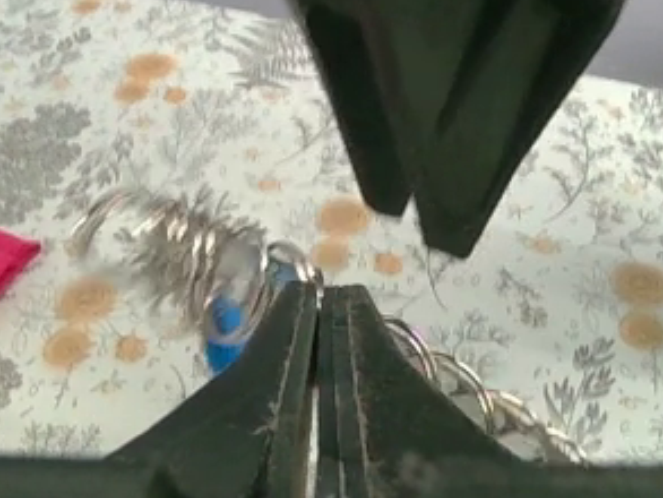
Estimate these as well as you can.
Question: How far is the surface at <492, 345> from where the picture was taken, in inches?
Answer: Around 21.1 in

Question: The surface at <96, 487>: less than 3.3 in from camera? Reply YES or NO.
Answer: YES

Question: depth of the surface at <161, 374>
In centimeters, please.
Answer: Around 52.4 cm

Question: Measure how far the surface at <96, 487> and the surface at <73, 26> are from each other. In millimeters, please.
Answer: Around 862 mm

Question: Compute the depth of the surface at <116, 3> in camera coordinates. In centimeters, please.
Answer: Around 86.1 cm

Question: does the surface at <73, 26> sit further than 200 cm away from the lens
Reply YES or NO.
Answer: NO

